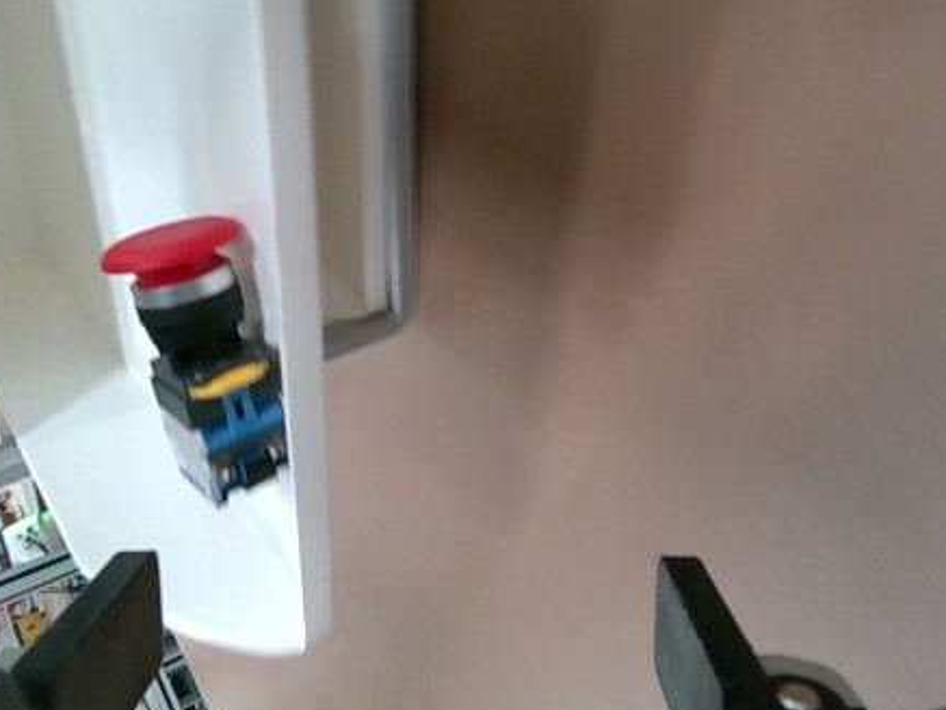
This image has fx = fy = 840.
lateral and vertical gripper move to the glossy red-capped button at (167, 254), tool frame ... Left 3.5 inches, up 2.4 inches.
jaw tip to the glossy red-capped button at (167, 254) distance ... 6.5 inches.
